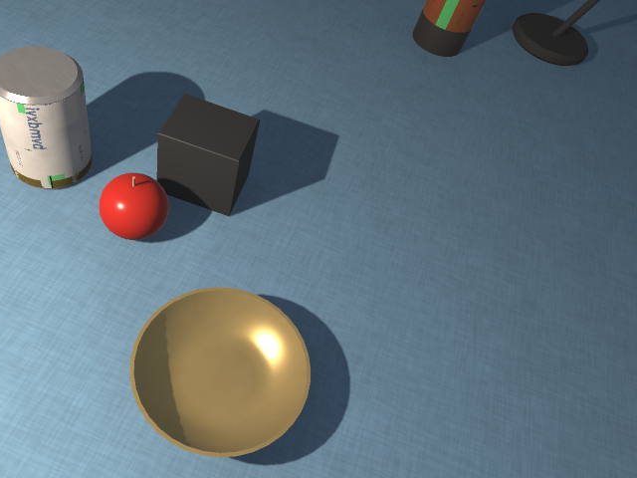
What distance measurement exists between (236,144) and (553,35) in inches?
24.95

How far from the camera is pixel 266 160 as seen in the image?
1.992ft

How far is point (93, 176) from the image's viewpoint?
53.7 cm

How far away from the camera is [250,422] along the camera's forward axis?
1.396 ft

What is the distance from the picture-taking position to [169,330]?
444 mm

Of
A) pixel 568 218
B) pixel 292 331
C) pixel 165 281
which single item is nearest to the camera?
pixel 292 331

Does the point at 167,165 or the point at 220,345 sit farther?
the point at 167,165

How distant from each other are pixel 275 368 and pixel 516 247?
0.314 meters

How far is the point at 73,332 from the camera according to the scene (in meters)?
0.440

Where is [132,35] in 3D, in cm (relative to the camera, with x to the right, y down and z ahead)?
(-23.1, -25.3, 68.2)

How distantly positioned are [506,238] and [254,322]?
12.20 inches

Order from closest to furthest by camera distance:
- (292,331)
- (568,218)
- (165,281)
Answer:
1. (292,331)
2. (165,281)
3. (568,218)

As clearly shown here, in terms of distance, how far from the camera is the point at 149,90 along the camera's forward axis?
630mm

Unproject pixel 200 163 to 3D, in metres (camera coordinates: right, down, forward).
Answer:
(-0.107, -0.068, 0.501)

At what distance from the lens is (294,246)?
1.793 feet

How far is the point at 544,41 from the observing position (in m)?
0.876

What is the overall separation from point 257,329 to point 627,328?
0.385 m

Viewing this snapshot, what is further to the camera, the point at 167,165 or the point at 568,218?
the point at 568,218

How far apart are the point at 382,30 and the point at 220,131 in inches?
16.57

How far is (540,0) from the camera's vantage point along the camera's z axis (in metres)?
1.001

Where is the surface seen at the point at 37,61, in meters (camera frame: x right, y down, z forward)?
(-0.237, -0.149, 0.457)

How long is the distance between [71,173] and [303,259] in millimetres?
232
